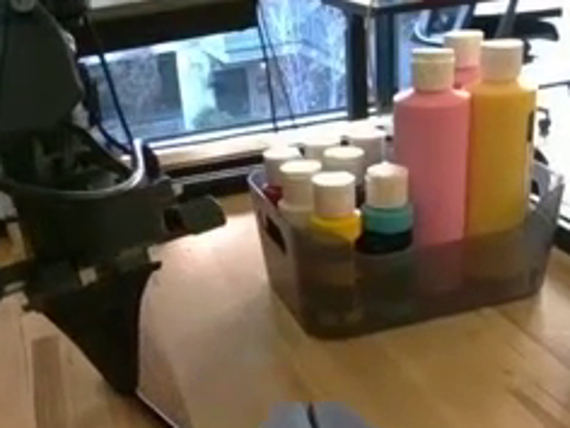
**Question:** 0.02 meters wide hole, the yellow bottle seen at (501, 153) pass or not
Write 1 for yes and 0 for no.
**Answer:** 0

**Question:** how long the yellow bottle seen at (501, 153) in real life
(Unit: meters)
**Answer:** about 0.123 meters

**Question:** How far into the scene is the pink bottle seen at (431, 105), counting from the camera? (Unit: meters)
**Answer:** about 0.496 meters

